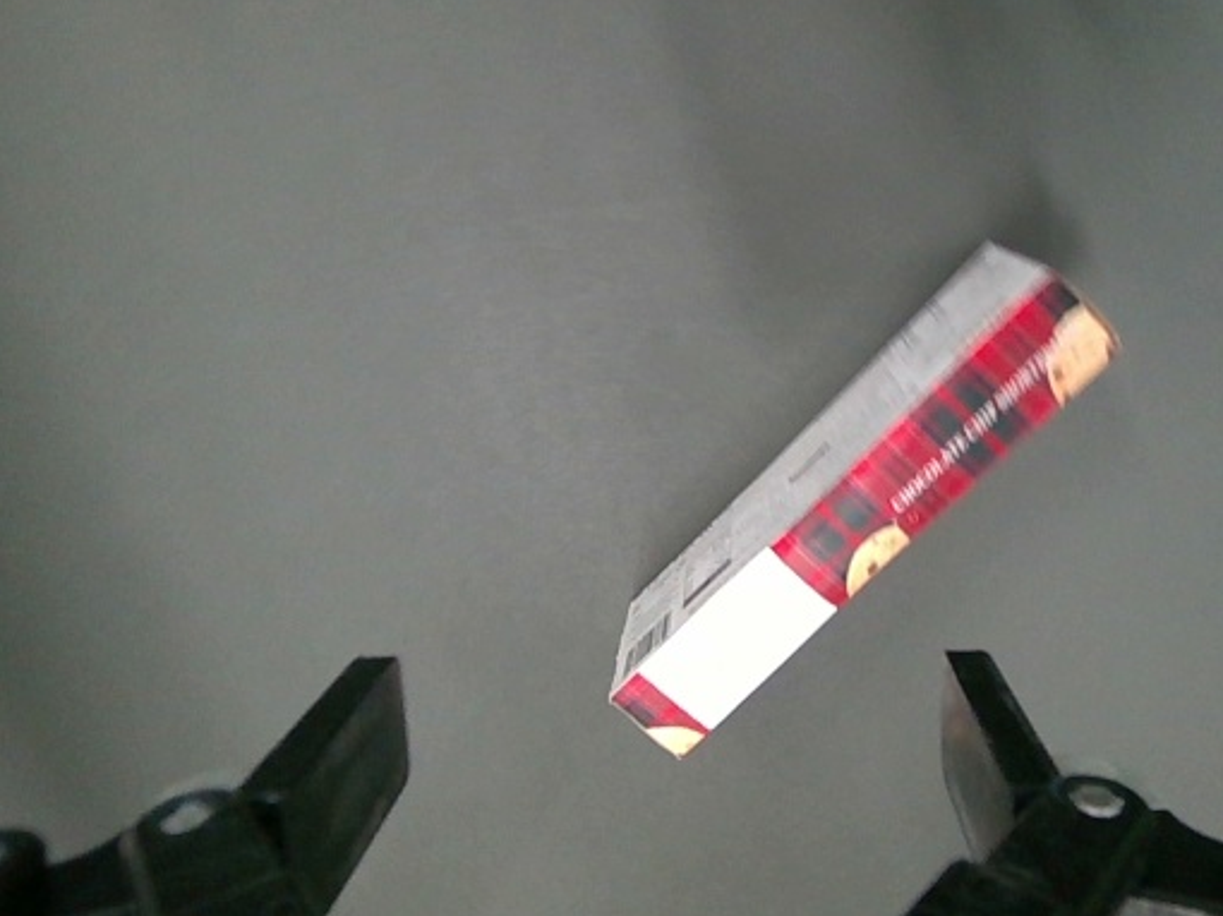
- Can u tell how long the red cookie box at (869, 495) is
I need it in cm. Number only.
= 22.7
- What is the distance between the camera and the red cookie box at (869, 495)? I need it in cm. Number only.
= 33.5
